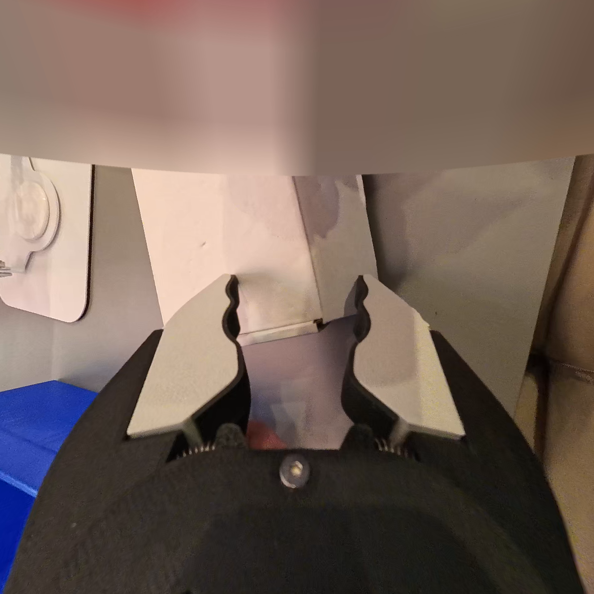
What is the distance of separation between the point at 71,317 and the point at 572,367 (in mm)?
431

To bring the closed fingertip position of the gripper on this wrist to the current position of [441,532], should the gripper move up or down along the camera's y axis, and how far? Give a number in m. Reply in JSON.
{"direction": "down", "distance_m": 0.050}

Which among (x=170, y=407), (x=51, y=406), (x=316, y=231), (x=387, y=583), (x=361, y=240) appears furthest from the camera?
(x=51, y=406)

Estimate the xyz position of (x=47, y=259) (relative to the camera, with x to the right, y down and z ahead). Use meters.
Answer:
(-0.276, -0.042, 0.276)

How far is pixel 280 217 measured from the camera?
125 mm

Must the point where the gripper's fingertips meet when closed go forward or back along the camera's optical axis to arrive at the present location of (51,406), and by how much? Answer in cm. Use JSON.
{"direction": "forward", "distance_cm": 8.2}

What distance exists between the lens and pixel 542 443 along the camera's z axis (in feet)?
0.535

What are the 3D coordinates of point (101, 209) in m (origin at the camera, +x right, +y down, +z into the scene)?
(-0.195, -0.087, 0.249)

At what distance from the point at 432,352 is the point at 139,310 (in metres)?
0.250

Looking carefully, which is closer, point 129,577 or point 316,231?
point 129,577

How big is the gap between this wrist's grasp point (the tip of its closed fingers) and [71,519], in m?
0.117

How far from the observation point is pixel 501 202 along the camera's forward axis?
0.140 meters

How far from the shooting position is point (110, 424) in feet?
0.198

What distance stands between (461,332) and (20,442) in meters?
0.299

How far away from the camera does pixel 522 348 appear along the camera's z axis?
140 mm

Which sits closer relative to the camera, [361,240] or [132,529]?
[132,529]

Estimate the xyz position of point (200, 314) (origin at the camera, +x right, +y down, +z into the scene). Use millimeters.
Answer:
(-37, 7, 96)

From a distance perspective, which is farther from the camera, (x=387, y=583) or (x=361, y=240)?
(x=361, y=240)

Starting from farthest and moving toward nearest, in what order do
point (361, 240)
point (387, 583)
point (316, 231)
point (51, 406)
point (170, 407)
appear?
point (51, 406) > point (361, 240) > point (316, 231) > point (170, 407) > point (387, 583)

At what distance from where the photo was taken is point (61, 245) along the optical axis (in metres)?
0.267

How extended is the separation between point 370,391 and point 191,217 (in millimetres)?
135

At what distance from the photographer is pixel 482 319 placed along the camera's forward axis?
0.145 m

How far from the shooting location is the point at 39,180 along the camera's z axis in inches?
10.49

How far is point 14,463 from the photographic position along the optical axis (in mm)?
151

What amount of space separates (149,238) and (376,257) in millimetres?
149

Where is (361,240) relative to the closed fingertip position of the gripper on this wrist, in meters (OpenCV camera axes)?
(0.039, -0.024, 0.009)

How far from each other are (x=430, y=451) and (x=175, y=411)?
6.1cm
